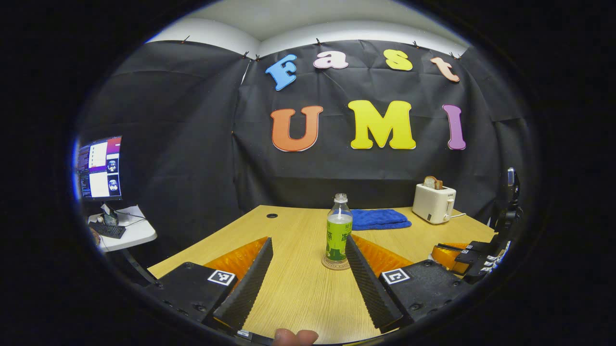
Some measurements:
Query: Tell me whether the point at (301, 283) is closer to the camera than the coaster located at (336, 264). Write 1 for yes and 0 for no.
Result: 1
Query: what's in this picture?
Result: a fisheye view of a gripper facing a green-labeled bottle on a wooden table, with a toaster, a blue cloth and colorful "fast umi" letters behind it.
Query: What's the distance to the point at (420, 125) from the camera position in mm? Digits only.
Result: 576
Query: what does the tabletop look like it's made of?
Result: it looks like light-colored wood or a wood-look laminate.
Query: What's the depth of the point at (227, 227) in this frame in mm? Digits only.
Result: 508
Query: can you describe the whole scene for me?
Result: a two-jawed gripper with orange and black parts is reaching over a wooden table toward a clear bottle with a green label. behind the bottle are a folded blue cloth and a white toaster with bread in it, and colorful letters spelling "fast umi" hang on a black backdrop. off to the left there's a lit screen and a white table with a keyboard on it.
